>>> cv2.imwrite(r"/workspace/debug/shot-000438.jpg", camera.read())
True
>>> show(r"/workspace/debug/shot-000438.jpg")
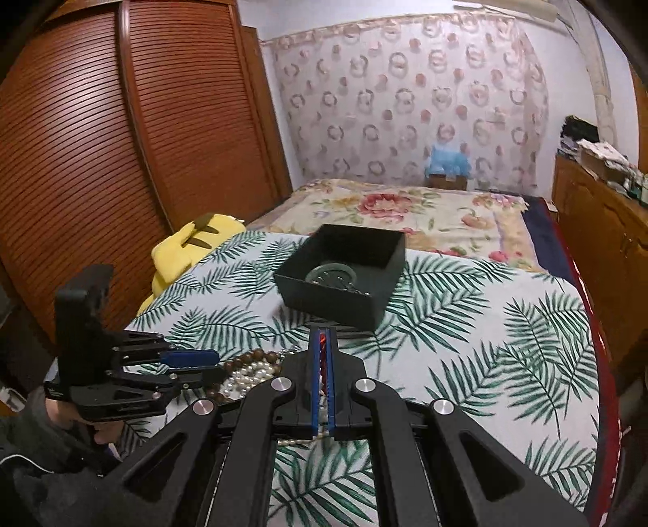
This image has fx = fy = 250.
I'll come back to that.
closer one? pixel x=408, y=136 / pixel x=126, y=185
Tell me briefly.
Looks like pixel x=126, y=185.
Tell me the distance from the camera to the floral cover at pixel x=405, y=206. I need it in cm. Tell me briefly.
Somewhere near 114.5 cm.
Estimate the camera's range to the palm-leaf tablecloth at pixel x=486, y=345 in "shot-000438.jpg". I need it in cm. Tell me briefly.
Estimated at 21.5 cm.
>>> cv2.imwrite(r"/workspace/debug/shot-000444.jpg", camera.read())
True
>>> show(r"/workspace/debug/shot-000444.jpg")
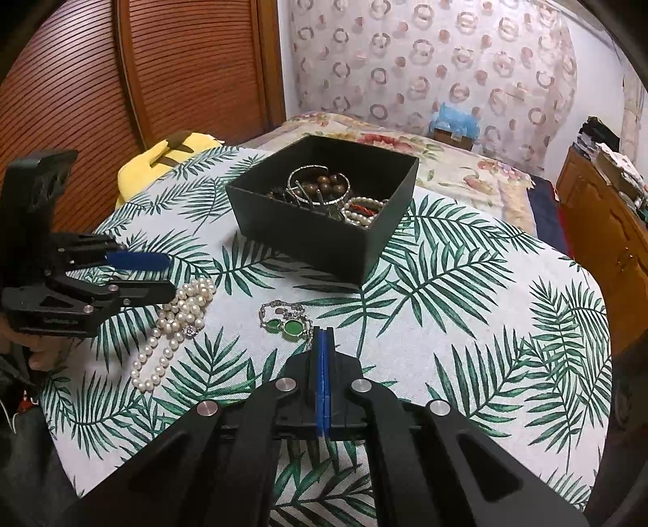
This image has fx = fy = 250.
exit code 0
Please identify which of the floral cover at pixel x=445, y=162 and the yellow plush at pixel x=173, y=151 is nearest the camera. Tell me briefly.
The yellow plush is closer.
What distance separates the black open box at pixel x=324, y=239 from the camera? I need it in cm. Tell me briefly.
16.9 cm, roughly.
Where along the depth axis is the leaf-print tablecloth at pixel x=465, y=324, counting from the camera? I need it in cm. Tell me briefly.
Somewhere near 16.0 cm.
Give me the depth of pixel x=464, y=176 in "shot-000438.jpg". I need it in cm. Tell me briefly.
Close to 157.2 cm.
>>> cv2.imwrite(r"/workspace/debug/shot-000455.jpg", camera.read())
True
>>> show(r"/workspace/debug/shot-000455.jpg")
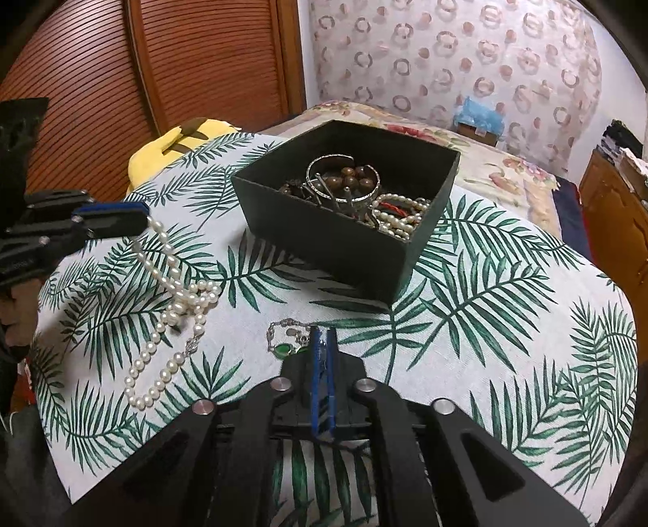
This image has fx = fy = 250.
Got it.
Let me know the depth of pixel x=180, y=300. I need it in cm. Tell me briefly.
Close to 15.6 cm.
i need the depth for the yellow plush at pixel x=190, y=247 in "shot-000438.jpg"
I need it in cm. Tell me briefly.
About 72.3 cm.
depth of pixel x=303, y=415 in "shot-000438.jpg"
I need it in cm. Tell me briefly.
Roughly 7.0 cm from the viewpoint.
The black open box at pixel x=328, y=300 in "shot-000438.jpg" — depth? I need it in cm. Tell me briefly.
About 27.0 cm from the camera.
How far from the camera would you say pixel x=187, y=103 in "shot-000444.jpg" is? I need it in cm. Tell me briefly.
Around 71.5 cm.
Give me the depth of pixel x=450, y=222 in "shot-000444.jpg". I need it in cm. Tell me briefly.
I'd say 23.0 cm.
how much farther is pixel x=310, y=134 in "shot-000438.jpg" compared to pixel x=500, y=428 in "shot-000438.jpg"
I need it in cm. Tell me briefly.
191.4 cm.
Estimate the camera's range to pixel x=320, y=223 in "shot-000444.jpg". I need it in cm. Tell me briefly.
Maybe 15.9 cm.
